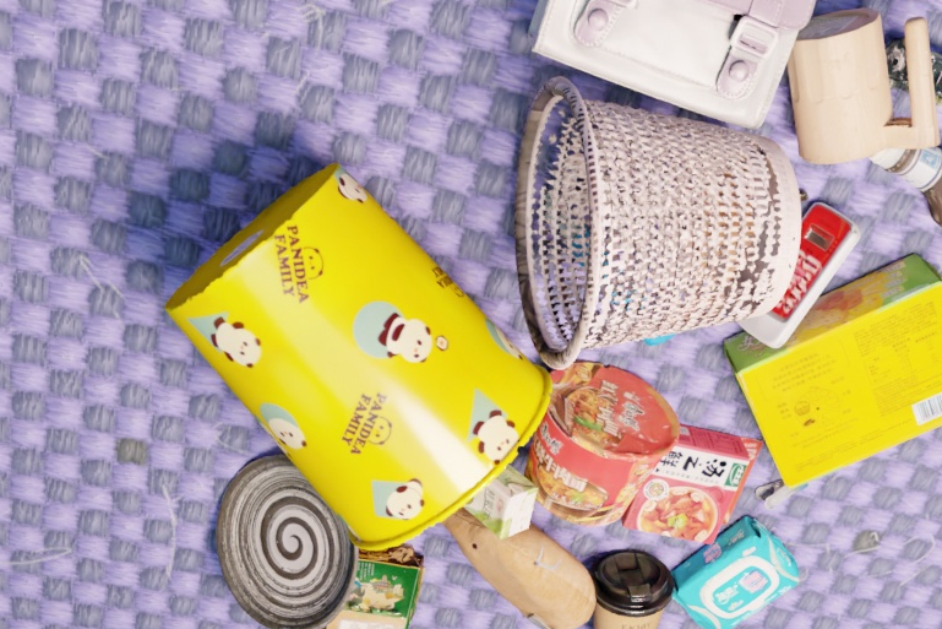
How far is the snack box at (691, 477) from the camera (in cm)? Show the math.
Edge pixels: (716, 431), (667, 537)
True span parallel to the image plane ≈ 12.1 cm
Span in pixels = √((716 - 667)² + (537 - 431)²) = 117 px
Focal length ≈ 1120 px
Distance from the camera = focal length · true span / span in pixels = 1120 · 12.1 / 117 = 115.8 cm
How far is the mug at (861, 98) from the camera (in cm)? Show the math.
Edge pixels: (861, 8), (861, 159)
True span parallel to the image plane ≈ 12.5 cm
Span in pixels = 159 - 8 = 151 px
Distance from the camera = focal length · true span / span in pixels = 1120 · 12.5 / 151 = 92.7 cm
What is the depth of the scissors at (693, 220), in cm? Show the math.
Edge pixels: (554, 224), (800, 223)
True span parallel to the image plane ≈ 22.5 cm
Span in pixels = √((800 - 554)² + (224 - 223)²) = 246 px
Distance from the camera = focal length · true span / span in pixels = 1120 · 22.5 / 246 = 102.4 cm
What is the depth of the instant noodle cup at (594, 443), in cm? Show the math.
Edge pixels: (624, 369), (574, 523)
True span parallel to the image plane ≈ 15.6 cm
Span in pixels = √((624 - 574)² + (523 - 369)²) = 162 px
Distance from the camera = focal length · true span / span in pixels = 1120 · 15.6 / 162 = 107.9 cm
